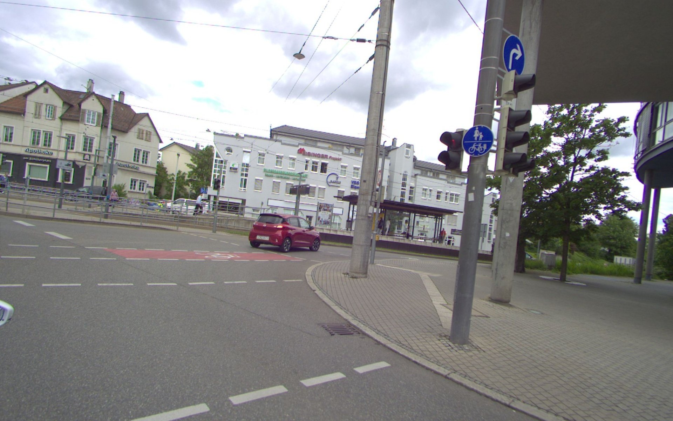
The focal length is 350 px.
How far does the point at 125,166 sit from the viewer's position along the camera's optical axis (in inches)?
1780

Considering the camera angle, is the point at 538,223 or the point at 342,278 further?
the point at 538,223

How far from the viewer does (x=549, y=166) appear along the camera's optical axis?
1920 cm

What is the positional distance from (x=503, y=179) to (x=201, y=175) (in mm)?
49462

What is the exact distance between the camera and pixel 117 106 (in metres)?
46.1

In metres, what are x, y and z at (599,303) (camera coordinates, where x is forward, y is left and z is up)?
(10.58, -7.99, -2.46)

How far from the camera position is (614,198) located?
689 inches

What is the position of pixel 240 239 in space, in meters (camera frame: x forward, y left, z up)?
(17.19, 4.82, -0.93)

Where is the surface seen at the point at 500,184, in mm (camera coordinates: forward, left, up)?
(17751, -8309, 1772)

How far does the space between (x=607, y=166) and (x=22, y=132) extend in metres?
55.7

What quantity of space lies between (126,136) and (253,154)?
16.9 meters

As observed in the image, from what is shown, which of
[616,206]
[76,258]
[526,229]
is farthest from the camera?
[526,229]

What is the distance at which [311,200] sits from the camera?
45650 mm

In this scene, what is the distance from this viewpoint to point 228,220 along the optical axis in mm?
24512

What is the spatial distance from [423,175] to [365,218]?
45166 mm

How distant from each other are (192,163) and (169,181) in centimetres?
471

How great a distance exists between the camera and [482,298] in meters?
7.63

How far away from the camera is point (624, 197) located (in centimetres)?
1756

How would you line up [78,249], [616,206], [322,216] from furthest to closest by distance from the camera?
[322,216], [616,206], [78,249]

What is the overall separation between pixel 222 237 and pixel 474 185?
159ft

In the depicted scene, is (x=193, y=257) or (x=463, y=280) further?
(x=463, y=280)

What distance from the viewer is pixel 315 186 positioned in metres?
45.7

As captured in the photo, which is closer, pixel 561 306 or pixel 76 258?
pixel 76 258
